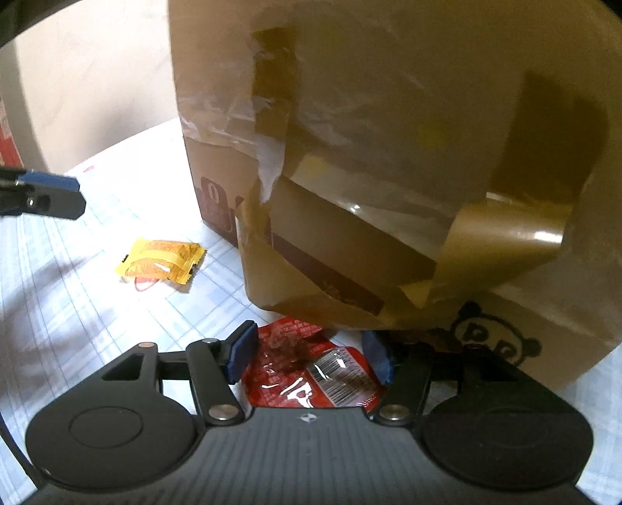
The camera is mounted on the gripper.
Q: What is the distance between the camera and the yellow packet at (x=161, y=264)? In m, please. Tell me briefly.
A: Roughly 0.189 m from the viewpoint.
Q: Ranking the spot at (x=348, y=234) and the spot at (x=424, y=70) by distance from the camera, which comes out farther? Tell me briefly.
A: the spot at (x=348, y=234)
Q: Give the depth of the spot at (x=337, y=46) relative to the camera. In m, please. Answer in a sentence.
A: It's roughly 0.077 m from the lens.
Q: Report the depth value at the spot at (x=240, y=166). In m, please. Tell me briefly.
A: 0.154 m from the camera.
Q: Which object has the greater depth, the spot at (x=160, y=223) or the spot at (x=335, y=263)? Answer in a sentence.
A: My answer is the spot at (x=160, y=223).
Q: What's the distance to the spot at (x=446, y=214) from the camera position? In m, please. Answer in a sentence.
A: The depth is 0.086 m.
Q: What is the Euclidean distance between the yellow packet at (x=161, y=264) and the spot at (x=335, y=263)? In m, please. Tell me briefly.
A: Around 0.132 m, point to point.
